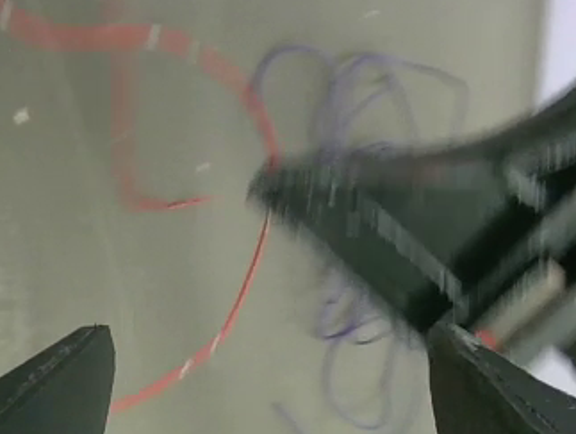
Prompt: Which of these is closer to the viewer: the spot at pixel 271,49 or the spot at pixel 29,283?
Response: The spot at pixel 29,283

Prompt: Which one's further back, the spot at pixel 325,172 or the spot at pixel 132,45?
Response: The spot at pixel 132,45

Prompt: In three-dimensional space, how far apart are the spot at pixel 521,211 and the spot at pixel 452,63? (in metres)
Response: 0.405 m

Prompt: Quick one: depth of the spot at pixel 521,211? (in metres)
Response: 0.218 m

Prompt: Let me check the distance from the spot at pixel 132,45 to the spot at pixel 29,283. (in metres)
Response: 0.128 m

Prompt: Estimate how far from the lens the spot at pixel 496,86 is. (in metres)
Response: 0.669 m

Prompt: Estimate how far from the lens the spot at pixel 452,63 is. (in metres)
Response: 0.597 m

